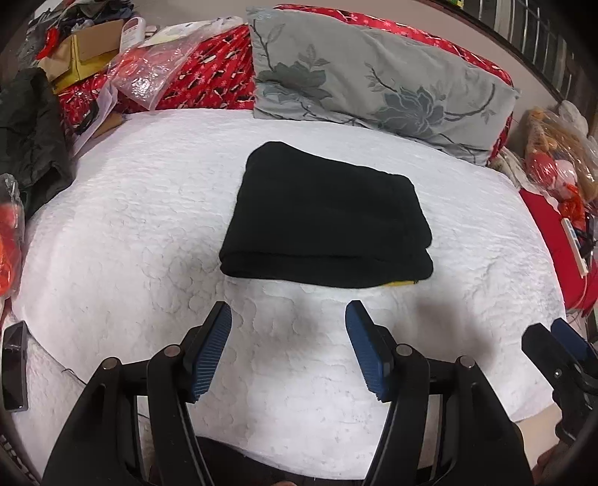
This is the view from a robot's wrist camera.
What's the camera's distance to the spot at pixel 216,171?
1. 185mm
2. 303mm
2
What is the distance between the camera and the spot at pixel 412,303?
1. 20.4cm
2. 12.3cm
1
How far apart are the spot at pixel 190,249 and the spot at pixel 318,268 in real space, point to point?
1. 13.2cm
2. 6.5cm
1
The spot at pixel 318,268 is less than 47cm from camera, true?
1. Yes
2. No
1
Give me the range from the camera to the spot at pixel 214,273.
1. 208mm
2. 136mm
1
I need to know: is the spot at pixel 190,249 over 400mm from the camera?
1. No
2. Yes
1
